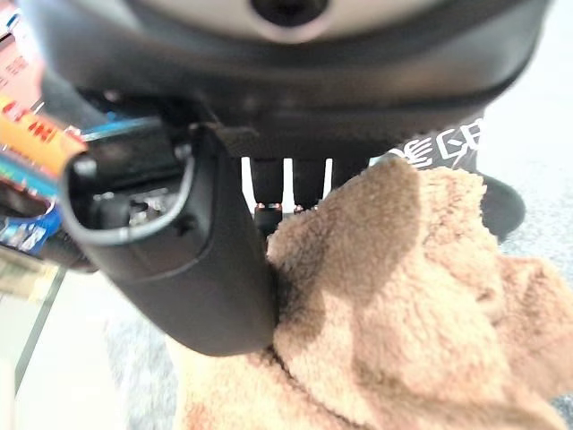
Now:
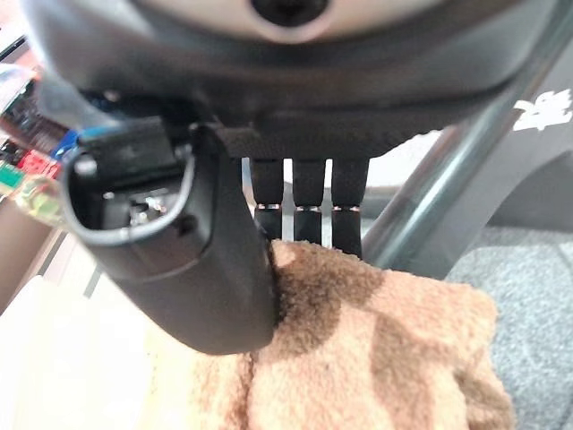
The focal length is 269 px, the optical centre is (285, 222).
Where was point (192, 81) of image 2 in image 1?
on the gripper
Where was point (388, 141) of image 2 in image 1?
on the gripper
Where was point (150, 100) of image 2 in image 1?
on the gripper
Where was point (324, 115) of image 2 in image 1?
on the gripper
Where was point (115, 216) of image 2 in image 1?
on the gripper
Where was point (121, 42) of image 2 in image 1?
on the gripper
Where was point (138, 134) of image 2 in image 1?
on the gripper
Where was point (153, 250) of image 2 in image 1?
on the gripper
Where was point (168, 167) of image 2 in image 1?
on the gripper
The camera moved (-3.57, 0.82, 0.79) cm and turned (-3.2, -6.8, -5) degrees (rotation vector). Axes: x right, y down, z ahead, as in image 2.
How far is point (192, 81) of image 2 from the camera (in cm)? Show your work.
Same point in image 1: it moves with the camera, so can't triangulate
Depth ~ 5.2 cm
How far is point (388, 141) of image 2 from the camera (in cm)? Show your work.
Same point in image 1: it moves with the camera, so can't triangulate
Depth ~ 6.9 cm
